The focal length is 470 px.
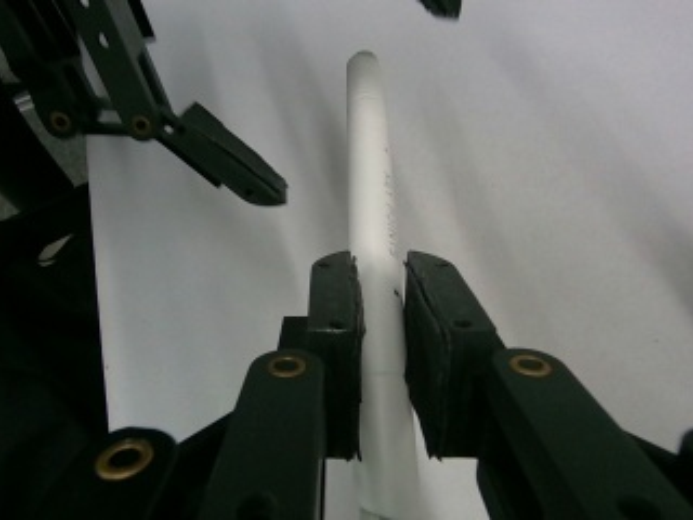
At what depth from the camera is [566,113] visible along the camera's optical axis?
0.698 feet

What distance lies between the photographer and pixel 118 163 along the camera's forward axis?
240mm

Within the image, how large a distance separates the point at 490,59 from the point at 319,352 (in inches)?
8.23

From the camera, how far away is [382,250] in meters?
0.10

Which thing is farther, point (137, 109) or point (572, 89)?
point (572, 89)

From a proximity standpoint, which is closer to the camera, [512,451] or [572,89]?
[512,451]

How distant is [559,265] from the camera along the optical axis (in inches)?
7.28

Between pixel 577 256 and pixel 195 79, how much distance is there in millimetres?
211

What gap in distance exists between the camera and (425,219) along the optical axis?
0.20 m

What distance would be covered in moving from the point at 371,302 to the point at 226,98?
193 mm

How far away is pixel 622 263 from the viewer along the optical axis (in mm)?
182

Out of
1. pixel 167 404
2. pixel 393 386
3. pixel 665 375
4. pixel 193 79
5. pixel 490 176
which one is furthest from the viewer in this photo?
pixel 193 79

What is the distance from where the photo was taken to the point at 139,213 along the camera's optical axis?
22.4 cm

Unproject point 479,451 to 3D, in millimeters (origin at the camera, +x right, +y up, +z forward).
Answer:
(21, -30, 73)

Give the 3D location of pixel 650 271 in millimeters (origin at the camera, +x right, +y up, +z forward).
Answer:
(115, -5, 179)

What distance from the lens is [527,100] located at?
219 mm

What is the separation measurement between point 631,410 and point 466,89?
0.15 meters
